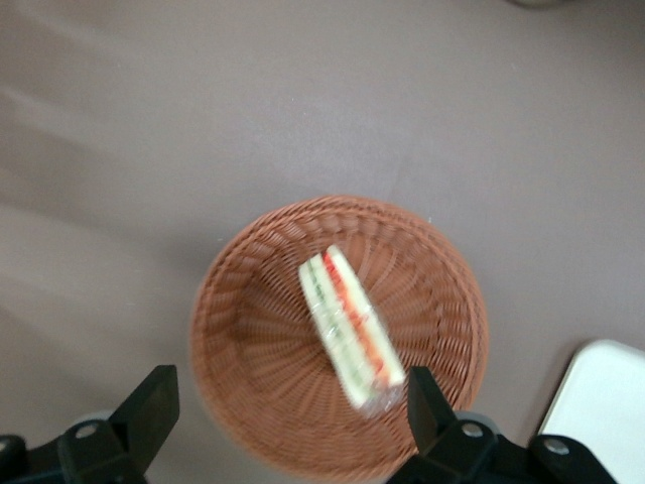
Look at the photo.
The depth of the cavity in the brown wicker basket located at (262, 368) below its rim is 5cm.
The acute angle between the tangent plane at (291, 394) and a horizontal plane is 2 degrees.
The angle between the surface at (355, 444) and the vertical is 42 degrees.
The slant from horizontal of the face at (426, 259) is 59 degrees.
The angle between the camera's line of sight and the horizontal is 85 degrees.
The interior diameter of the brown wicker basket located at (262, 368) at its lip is 27cm.
